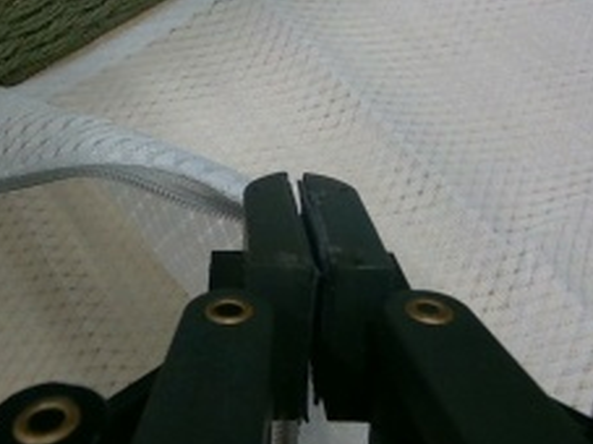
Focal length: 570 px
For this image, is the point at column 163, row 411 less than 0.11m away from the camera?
yes

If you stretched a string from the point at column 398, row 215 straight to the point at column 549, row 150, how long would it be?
0.073m

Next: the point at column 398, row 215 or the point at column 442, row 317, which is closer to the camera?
the point at column 442, row 317

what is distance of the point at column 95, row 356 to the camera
0.208m

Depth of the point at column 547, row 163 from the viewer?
0.248m

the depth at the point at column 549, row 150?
0.251m

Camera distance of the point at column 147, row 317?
0.215m

